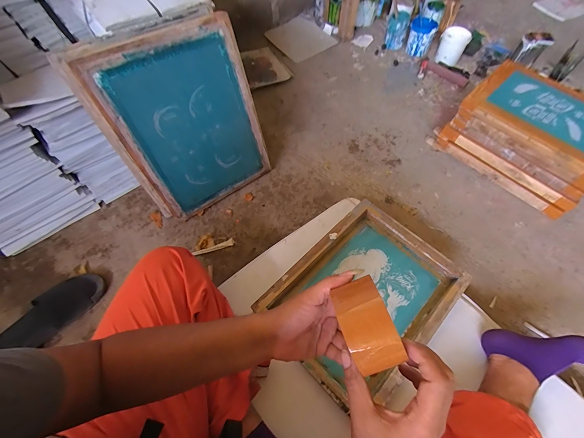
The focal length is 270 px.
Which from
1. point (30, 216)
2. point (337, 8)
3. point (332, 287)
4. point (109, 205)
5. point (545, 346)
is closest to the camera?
point (332, 287)

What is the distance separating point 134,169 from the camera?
30.01 inches

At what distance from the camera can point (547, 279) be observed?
767mm

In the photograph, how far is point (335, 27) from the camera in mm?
1401

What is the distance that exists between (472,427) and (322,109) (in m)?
1.098

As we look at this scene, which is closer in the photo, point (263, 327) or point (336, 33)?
point (263, 327)

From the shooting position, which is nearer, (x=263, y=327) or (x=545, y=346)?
(x=263, y=327)

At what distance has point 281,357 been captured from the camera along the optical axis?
0.332 m

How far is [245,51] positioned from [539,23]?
149.3 cm

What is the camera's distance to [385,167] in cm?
99.8

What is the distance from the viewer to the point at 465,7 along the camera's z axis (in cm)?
147.7

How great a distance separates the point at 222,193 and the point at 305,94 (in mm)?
603

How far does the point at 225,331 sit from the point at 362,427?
0.602 feet

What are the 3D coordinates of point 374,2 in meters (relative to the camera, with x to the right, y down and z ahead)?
(0.417, -1.074, 1.385)

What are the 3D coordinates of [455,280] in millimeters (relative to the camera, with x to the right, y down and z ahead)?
(427, 161, 688)

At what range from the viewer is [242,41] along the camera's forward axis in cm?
130.0

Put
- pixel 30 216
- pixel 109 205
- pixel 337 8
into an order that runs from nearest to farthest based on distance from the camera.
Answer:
1. pixel 30 216
2. pixel 109 205
3. pixel 337 8

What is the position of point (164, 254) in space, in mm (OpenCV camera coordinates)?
(-271, 77, 598)

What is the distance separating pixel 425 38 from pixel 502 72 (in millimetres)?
451

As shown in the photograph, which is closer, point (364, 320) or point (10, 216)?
point (364, 320)

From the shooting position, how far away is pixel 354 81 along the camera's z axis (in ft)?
4.077

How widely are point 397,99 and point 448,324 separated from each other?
3.073ft

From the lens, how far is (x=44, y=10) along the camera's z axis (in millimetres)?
699
